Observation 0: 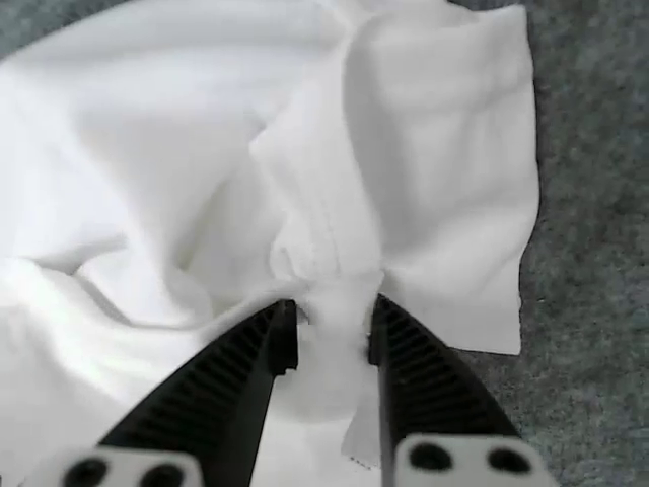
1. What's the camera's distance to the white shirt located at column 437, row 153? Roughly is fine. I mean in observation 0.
approx. 12 cm
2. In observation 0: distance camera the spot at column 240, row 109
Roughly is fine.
approx. 12 cm
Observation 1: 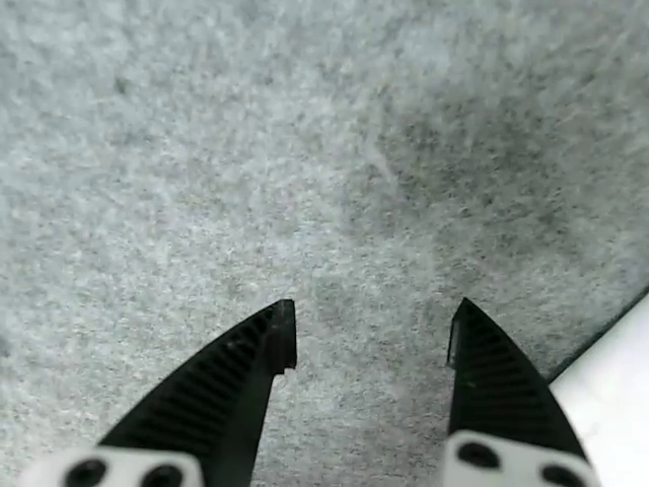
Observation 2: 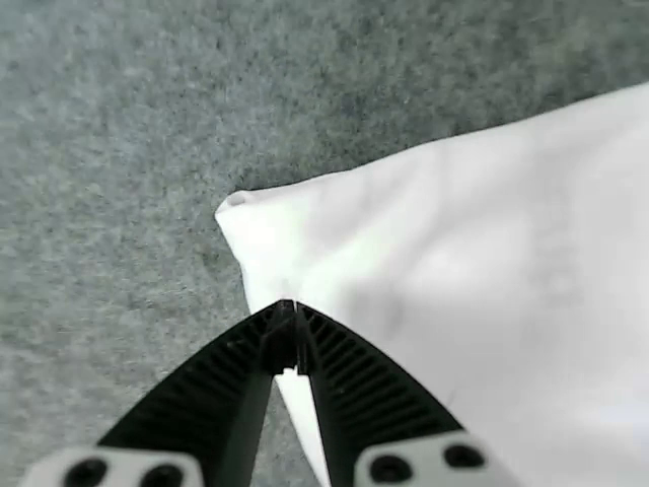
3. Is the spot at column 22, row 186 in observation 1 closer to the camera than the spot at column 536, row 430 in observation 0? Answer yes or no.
yes
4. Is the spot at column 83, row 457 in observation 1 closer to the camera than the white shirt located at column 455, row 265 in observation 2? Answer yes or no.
yes
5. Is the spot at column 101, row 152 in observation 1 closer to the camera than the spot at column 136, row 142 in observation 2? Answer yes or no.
yes
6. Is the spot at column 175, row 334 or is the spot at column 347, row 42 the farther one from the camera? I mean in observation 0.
the spot at column 175, row 334
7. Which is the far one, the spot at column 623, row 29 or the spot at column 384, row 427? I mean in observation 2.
the spot at column 623, row 29
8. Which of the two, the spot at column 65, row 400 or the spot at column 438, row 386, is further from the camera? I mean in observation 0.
the spot at column 65, row 400
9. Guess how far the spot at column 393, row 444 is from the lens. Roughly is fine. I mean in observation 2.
approx. 8 cm
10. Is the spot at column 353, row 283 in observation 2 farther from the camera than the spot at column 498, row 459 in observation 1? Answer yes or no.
yes
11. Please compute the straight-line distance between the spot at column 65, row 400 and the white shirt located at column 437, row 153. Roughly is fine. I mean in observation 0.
approx. 14 cm
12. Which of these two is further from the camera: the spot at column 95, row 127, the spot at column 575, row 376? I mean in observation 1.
the spot at column 575, row 376
